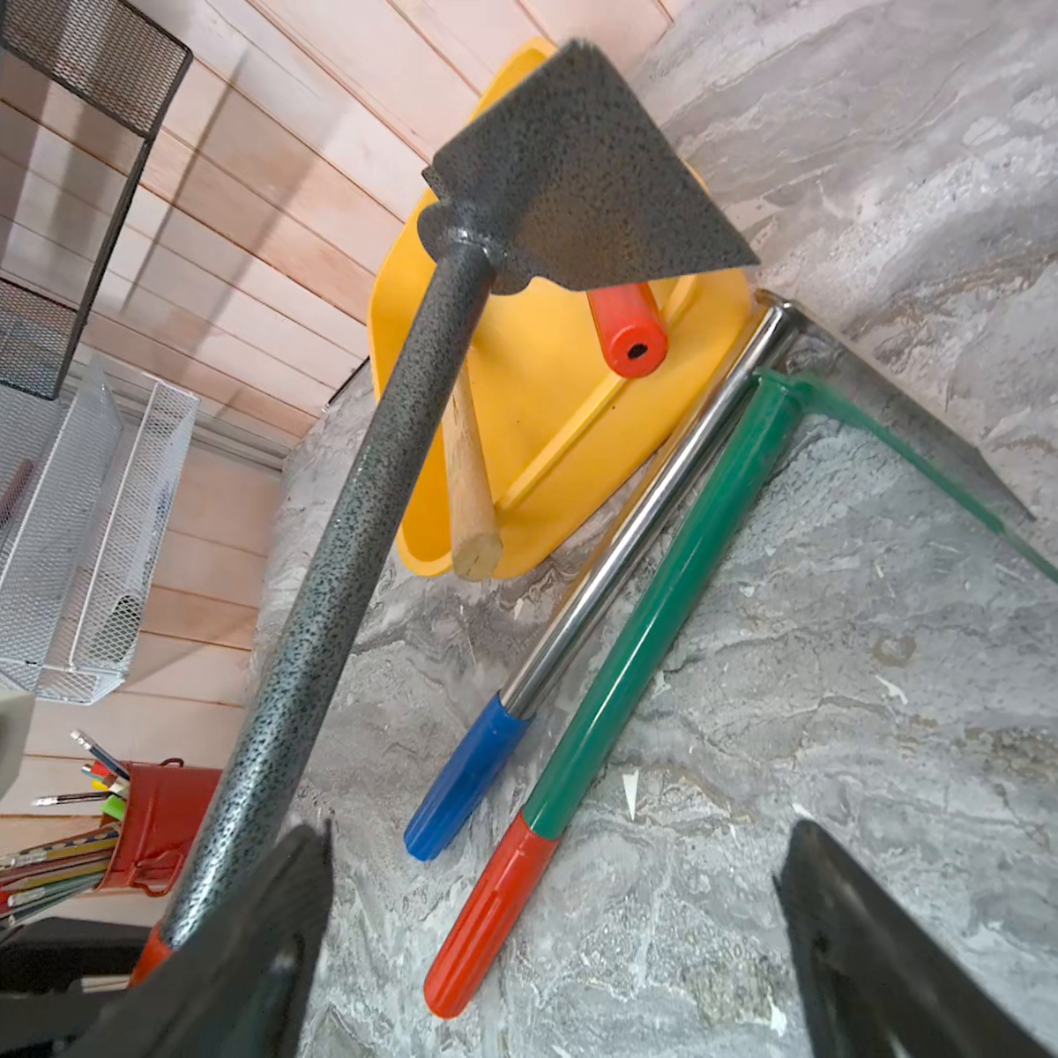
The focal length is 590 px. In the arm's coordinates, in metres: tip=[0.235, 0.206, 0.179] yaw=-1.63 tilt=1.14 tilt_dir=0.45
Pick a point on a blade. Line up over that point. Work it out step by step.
Blade: at (588, 183)
Going straight down, the gripper lands at: (932, 848)
Error right in the picture ≈ -0.003 m
Error up in the picture ≈ 0.167 m
Picture right, in the arm's axes = (cos(yaw), sin(yaw)) = (cos(-1.63), sin(-1.63)) = (-0.059, -0.998)
Picture up, in the arm's axes = (-sin(yaw), cos(yaw)) = (0.998, -0.059)
Move = error right * picture right + error up * picture up = -0.003 * (-0.059, -0.998) + 0.167 * (0.998, -0.059) = (0.167, -0.007) m
Target = tip + move = (0.235, 0.206) + (0.167, -0.007) = (0.402, 0.199) m
Distance to move = sqrt(0.167^2 + (-0.007)^2) = 0.167 m
Lined up before the move (within 0.02 m)? 0.167 >= 0.02, so no
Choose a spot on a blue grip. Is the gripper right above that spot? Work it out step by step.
Blue grip: at (467, 782)
Going straight down, the gripper lands at: (932, 848)
Error right in the picture ≈ -0.233 m
Error up in the picture ≈ 0.028 m
Picture right, in the arm's axes = (cos(yaw), sin(yaw)) = (cos(-1.63), sin(-1.63)) = (-0.059, -0.998)
Picture up, in the arm's axes = (-sin(yaw), cos(yaw)) = (0.998, -0.059)
Move = error right * picture right + error up * picture up = -0.233 * (-0.059, -0.998) + 0.028 * (0.998, -0.059) = (0.042, 0.231) m
Target = tip + move = (0.235, 0.206) + (0.042, 0.231) = (0.277, 0.437) m
Distance to move = sqrt(0.042^2 + 0.231^2) = 0.235 m
Lined up (within 0.02 m)? 0.235 >= 0.02, so no
